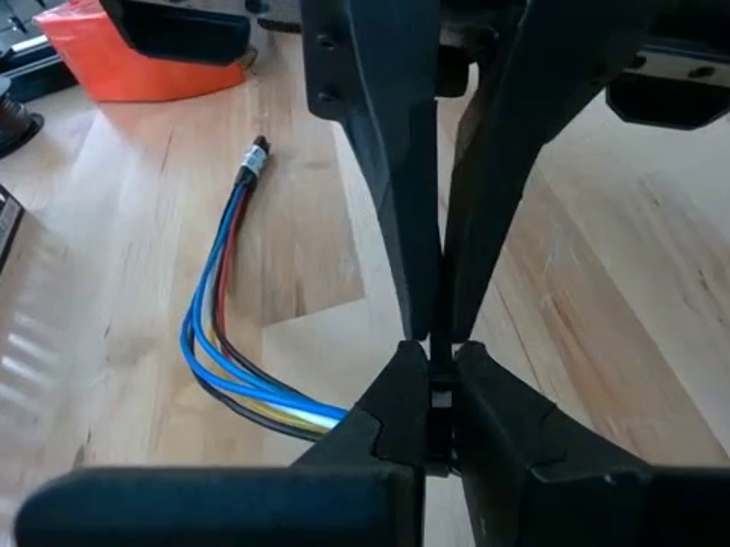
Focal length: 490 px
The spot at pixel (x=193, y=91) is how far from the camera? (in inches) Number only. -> 14.3
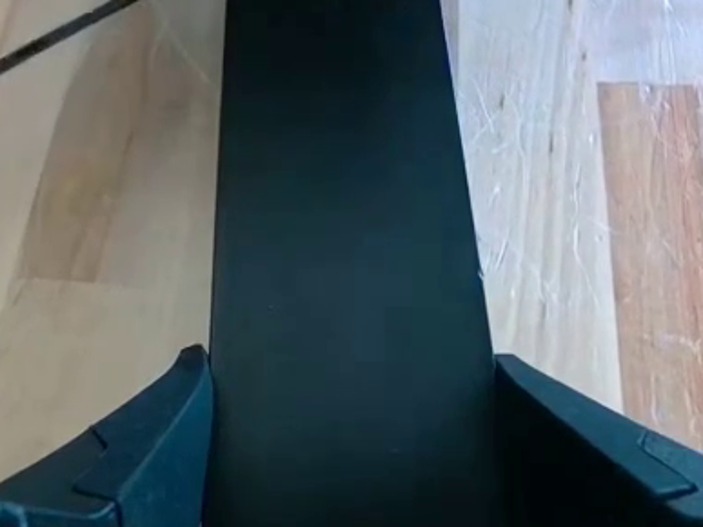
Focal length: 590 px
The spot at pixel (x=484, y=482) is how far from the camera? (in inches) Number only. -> 3.6
